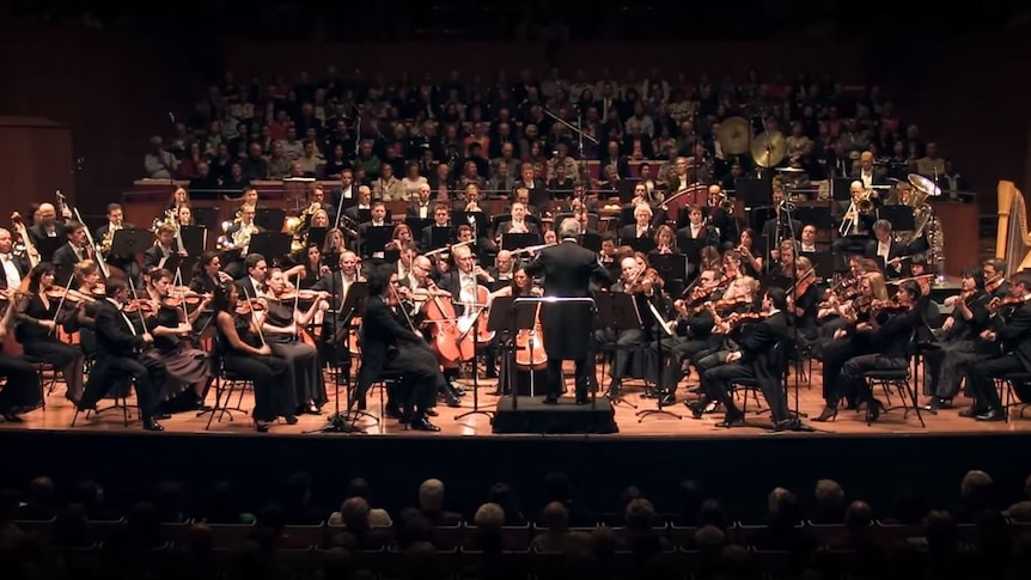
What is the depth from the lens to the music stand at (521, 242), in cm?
1160.2
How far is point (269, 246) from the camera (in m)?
11.453
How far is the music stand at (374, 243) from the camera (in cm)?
1171.9
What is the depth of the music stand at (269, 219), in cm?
1290.6
